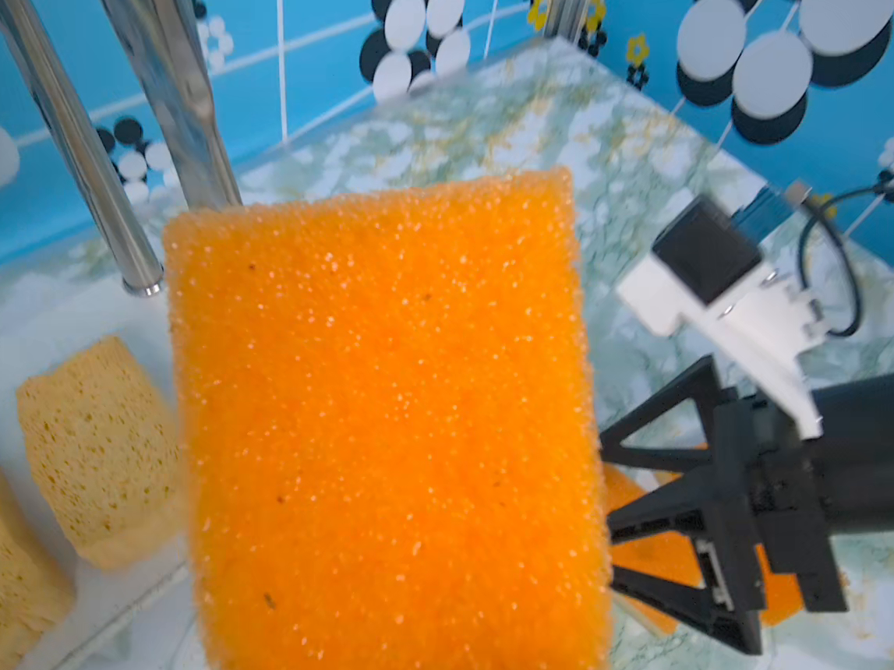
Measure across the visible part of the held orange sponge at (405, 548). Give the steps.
Physical size ~ 7.1 cm
Opposite edges: (194, 570), (606, 529)
Size in pixels = sqrt((606 - 194)**2 + (570 - 529)**2) = 414 px
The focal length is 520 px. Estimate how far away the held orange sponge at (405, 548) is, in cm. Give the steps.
Depth = focal length * physical size / size in pixels = 520 * 7.1 / 414 = 8.9 cm
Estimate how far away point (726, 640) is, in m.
0.20
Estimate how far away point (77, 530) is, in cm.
25.2
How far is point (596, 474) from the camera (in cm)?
9.3
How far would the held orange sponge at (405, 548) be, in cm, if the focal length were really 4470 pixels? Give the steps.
Depth = focal length * physical size / size in pixels = 4470 * 7.1 / 414 = 76.7 cm
